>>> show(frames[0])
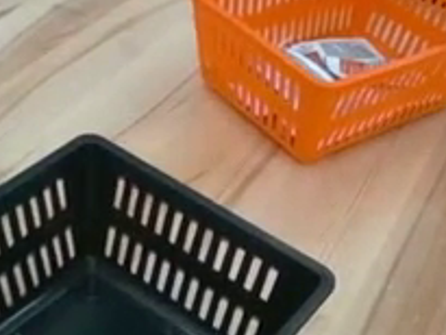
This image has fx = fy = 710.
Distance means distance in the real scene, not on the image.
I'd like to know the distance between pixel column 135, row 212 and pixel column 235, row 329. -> Straight line: 6 cm.
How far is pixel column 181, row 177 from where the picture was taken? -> About 35 cm from the camera.
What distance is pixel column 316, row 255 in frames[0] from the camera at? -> Close to 32 cm.
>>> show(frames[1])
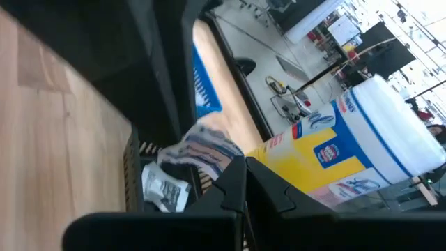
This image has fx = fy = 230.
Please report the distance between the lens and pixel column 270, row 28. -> The depth is 460 cm.
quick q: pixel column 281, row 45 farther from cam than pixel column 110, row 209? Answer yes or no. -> yes
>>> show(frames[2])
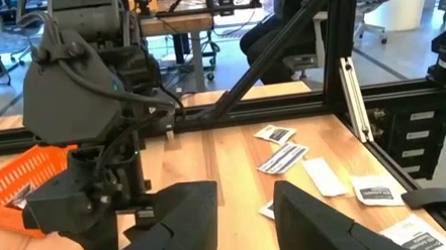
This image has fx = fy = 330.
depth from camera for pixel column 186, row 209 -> Somewhere near 8 cm.
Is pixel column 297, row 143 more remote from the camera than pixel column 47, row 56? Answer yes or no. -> yes
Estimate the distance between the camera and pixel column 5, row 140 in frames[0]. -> It's about 36 cm away.
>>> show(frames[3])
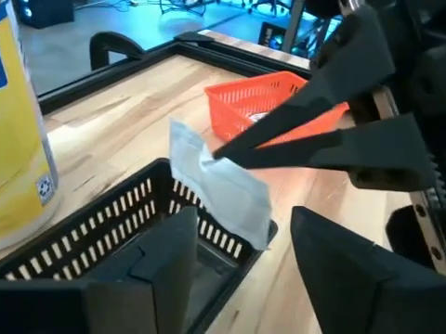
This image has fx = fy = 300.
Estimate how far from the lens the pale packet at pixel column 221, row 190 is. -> 13 cm from the camera.
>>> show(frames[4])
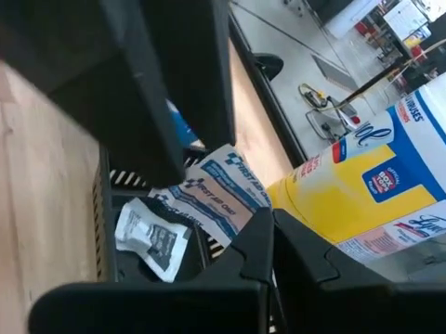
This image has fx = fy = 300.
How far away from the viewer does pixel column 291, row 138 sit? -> Somewhere near 43 cm.
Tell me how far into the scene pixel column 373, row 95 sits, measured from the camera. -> Approximately 366 cm.
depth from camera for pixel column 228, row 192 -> Its depth is about 11 cm.
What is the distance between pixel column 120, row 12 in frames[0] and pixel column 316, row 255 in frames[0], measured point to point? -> I'd say 24 cm.
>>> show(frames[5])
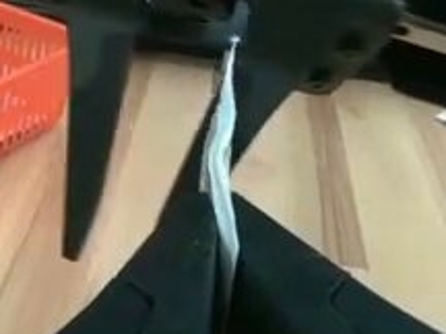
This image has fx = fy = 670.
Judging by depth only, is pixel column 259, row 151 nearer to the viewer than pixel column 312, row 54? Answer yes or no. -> no
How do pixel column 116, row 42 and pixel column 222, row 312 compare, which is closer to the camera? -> The nearer one is pixel column 222, row 312.
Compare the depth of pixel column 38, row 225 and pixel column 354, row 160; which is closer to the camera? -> Pixel column 38, row 225, by the look of it.
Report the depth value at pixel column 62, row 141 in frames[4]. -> Pixel column 62, row 141 in frames[4] sits about 22 cm away.
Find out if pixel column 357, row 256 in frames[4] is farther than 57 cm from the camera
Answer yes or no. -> no
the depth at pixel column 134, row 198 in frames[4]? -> Estimated at 23 cm.
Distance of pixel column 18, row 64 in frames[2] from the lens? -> Close to 408 cm.
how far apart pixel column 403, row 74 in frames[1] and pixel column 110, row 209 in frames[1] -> Around 462 cm.
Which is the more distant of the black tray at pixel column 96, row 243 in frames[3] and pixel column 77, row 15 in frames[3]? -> The farther one is pixel column 77, row 15 in frames[3].
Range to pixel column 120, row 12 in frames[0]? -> Roughly 48 cm from the viewpoint.
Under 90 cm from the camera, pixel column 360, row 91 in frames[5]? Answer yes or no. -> yes
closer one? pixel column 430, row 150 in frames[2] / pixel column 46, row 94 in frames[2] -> Pixel column 46, row 94 in frames[2] is closer to the camera.
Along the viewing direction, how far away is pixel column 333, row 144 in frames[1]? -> The depth is 22 cm.
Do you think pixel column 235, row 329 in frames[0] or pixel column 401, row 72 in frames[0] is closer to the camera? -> Pixel column 235, row 329 in frames[0] is nearer the lens.
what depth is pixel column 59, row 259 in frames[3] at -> It's about 20 cm away.
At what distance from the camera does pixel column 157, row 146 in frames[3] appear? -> 36 cm.
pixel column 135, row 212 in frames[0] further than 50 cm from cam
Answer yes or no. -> no
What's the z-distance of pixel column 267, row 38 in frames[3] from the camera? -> 236 cm.
